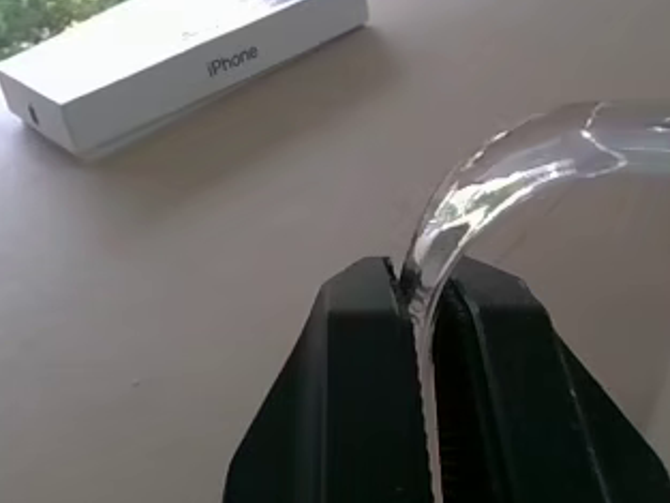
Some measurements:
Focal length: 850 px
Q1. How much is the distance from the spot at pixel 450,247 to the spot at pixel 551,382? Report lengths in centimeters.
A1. 2.8

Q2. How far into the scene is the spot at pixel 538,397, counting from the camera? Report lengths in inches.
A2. 2.8

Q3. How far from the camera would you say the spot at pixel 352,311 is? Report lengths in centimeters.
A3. 7.8

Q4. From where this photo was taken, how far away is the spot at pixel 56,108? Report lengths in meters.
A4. 0.382

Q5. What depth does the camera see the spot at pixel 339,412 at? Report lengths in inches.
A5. 2.7

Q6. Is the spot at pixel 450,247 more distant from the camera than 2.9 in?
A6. yes

